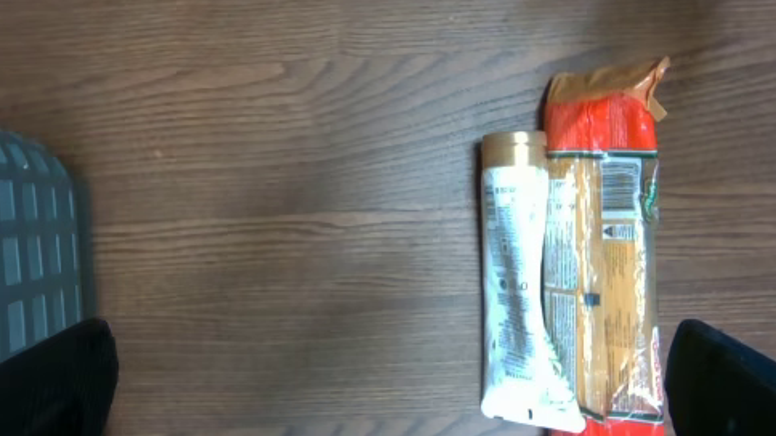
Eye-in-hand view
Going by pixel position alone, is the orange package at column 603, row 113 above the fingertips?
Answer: Yes.
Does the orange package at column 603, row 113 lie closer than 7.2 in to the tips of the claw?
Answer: No.
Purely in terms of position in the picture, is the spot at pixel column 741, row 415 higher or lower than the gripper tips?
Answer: Lower.
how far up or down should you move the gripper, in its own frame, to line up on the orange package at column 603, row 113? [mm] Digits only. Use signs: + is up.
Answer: -57
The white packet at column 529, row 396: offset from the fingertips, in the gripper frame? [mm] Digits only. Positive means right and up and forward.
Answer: (+102, -231, +183)
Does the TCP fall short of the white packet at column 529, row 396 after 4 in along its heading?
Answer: Yes.
